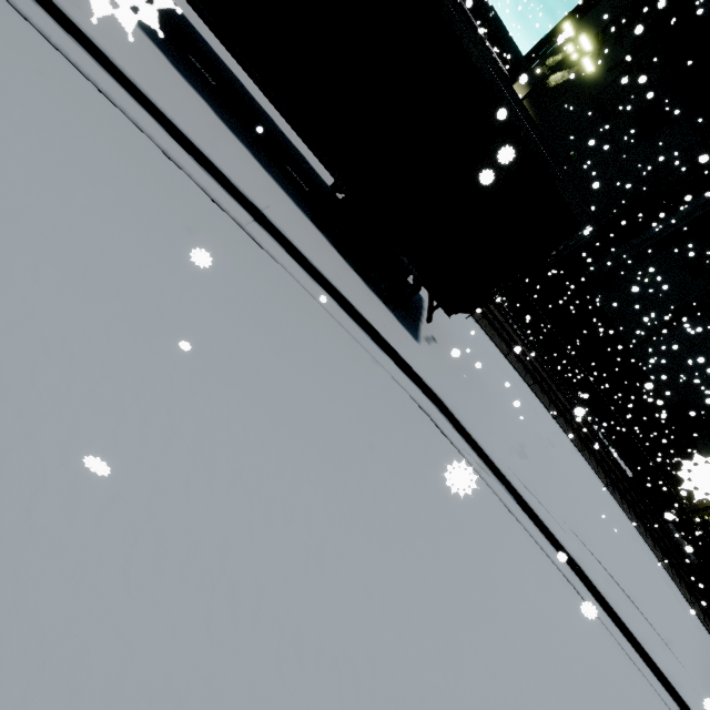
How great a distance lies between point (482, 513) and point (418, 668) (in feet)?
10.2

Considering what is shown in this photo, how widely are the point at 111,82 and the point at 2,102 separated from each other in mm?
1827

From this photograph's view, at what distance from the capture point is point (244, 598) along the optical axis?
2.57m

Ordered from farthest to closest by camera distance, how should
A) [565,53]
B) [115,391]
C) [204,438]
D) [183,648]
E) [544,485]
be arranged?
[565,53], [544,485], [204,438], [115,391], [183,648]

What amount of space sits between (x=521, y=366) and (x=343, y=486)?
565 inches

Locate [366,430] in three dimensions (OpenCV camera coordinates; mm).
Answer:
(159, 1038, 4848)

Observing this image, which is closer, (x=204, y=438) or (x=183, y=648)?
(x=183, y=648)

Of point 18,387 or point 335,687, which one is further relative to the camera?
point 335,687

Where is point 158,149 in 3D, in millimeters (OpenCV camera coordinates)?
(-2669, -2790, 4812)

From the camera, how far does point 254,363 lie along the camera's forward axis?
12.9 ft

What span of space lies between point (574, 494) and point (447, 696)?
29.0 feet

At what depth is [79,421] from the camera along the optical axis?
94.9 inches

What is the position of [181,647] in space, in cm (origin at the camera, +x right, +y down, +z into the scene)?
(-106, 178, 216)

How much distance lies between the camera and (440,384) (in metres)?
7.17

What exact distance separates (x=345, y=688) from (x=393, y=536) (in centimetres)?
152

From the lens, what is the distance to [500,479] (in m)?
7.15

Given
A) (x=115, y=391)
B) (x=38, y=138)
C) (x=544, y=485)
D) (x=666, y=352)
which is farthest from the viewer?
(x=666, y=352)

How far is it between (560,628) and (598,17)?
1058 inches

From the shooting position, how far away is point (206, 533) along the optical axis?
2629mm

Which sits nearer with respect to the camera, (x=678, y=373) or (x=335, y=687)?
(x=335, y=687)

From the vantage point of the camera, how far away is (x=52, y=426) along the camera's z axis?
7.49 feet

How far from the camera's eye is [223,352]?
3.70m

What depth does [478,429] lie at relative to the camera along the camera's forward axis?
7270 millimetres
